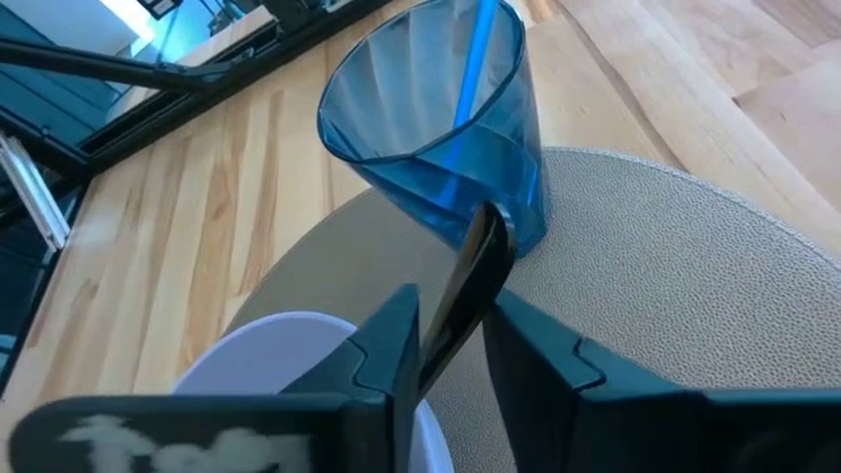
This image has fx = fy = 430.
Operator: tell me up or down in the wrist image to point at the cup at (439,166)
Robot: Up
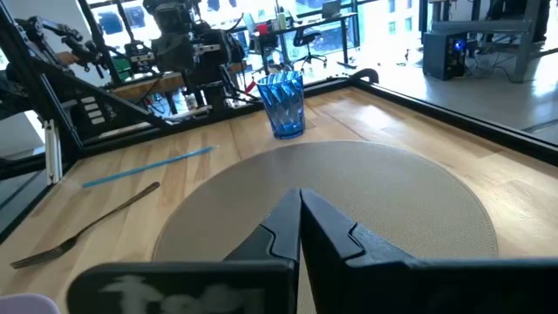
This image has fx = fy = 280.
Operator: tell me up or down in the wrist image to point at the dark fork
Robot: Down
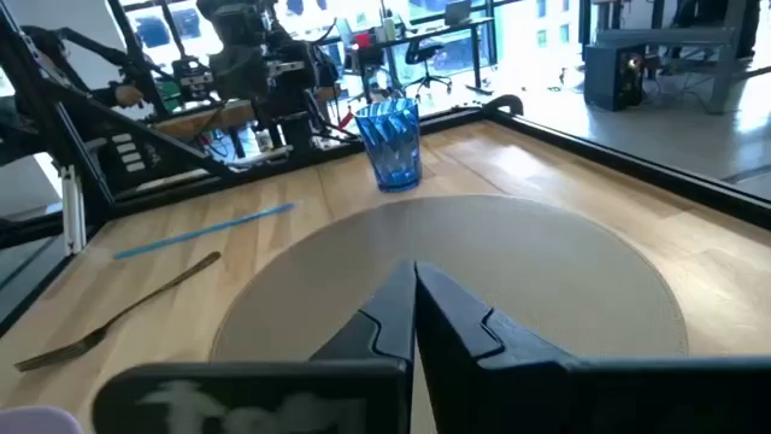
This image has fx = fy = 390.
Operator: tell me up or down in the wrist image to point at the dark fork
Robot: Down
